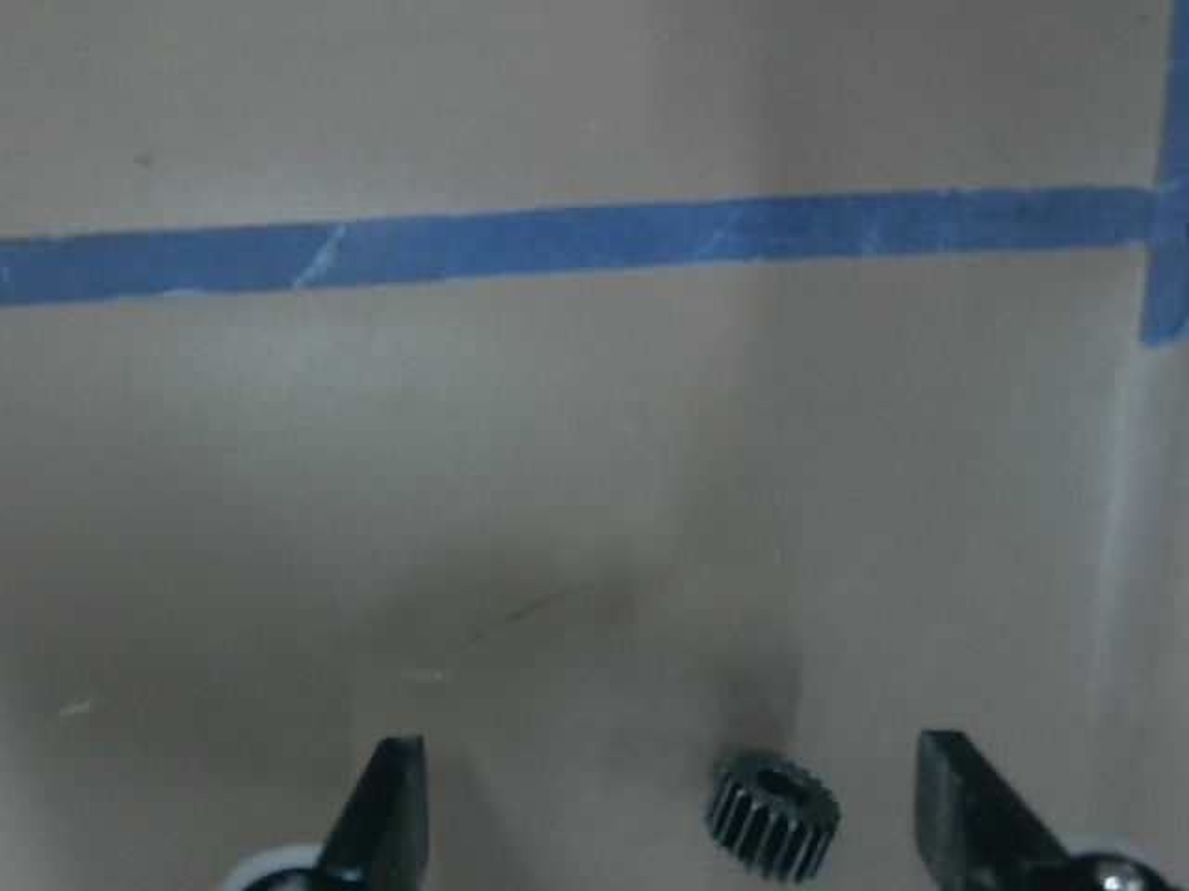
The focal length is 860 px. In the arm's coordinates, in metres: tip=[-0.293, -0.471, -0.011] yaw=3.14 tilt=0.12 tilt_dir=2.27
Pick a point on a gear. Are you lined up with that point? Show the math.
Gear: at (770, 812)
Where the gripper would land: (665, 756)
Offset right in the picture ≈ 0.016 m
Offset up in the picture ≈ -0.004 m
Picture right, in the arm's axes = (cos(yaw), sin(yaw)) = (cos(3.14), sin(3.14)) = (-1.000, 0.002)
Picture up, in the arm's axes = (-sin(yaw), cos(yaw)) = (-0.002, -1.000)
Move = offset right * picture right + offset up * picture up = 0.016 * (-1.000, 0.002) + (-0.004) * (-0.002, -1.000) = (-0.016, 0.004) m
Target = tip + move = (-0.293, -0.471) + (-0.016, 0.004) = (-0.309, -0.467) m
Distance to move = sqrt((-0.016)^2 + 0.004^2) = 0.016 m
Lined up (within 0.02 m)? 0.016 < 0.02, so yes
